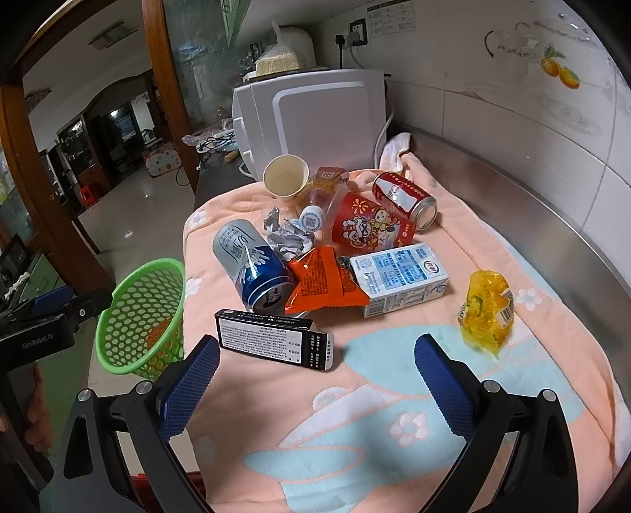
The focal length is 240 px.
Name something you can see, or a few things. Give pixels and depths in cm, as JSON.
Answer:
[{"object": "can", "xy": [252, 264], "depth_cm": 25.0}, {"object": "basket", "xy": [142, 315], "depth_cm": 48.5}, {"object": "box", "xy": [272, 339], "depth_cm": 24.1}, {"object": "carton", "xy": [398, 276], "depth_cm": 26.3}, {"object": "peach blanket", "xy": [252, 414], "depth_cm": 21.1}, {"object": "microwave", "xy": [315, 118], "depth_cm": 39.3}]

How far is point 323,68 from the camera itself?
0.343 meters

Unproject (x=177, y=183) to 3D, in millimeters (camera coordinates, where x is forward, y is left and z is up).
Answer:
(2791, 1888, 1181)

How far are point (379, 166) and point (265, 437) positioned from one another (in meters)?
0.536

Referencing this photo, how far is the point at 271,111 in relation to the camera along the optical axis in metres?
0.363

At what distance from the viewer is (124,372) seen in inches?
10.95

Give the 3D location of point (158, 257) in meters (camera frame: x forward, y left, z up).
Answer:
(1.679, 1.275, 0.098)

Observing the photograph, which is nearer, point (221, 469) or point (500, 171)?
point (221, 469)

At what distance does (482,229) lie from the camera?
0.323 metres

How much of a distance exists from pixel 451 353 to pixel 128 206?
3.816 metres

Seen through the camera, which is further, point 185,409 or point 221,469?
point 221,469

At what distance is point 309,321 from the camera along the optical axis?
241 mm

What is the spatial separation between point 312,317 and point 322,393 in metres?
0.094

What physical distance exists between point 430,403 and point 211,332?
0.269 m

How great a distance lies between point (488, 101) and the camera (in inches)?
9.64

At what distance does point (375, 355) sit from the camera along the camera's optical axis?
0.244m

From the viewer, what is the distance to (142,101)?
316.9 cm
